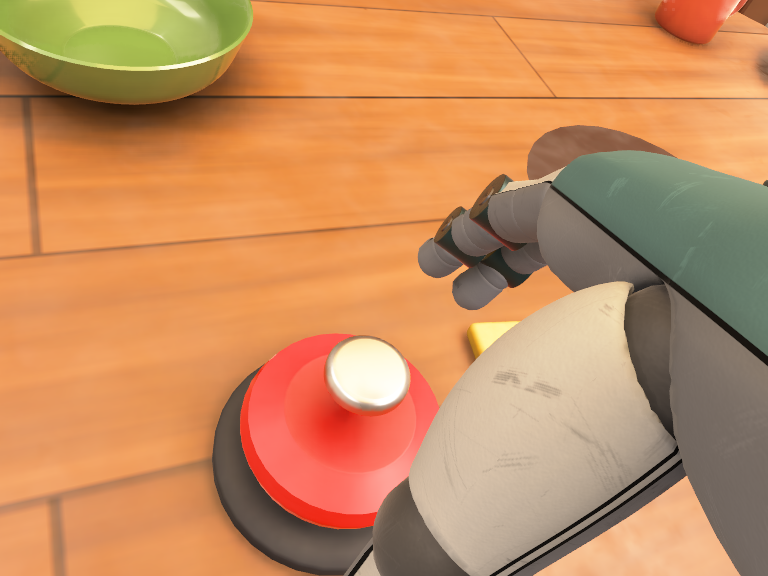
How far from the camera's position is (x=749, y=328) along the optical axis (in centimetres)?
6.5

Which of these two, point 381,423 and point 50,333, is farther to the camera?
point 50,333

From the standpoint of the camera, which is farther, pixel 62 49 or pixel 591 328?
pixel 62 49

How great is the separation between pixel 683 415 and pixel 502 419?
0.023 m

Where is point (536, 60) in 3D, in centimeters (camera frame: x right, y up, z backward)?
(15.3, 22.9, -64.1)

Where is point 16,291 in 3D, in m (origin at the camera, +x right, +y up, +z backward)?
(-0.191, -0.002, -0.331)

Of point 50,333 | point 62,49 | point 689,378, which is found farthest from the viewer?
point 62,49

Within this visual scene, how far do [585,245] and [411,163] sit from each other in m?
0.388

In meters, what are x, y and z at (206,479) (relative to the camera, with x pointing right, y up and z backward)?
(-0.082, -0.089, -0.296)

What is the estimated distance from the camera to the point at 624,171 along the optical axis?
108mm

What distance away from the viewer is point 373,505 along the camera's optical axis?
0.265 metres

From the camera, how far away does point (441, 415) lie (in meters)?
0.096

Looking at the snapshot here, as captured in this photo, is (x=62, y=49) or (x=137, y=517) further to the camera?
(x=62, y=49)

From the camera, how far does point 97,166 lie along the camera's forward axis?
400 millimetres

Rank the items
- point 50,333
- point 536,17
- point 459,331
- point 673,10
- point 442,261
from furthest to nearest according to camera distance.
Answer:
point 673,10, point 536,17, point 459,331, point 50,333, point 442,261

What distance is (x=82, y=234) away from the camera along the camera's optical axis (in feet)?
1.196

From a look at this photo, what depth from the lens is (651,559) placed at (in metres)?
0.328

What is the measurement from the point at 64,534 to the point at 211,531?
0.060 meters

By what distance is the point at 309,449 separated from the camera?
26.8 cm

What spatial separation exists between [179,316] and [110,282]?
0.043 m

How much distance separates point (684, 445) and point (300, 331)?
0.983 feet

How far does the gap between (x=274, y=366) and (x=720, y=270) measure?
9.47 inches

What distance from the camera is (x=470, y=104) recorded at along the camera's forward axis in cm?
55.8
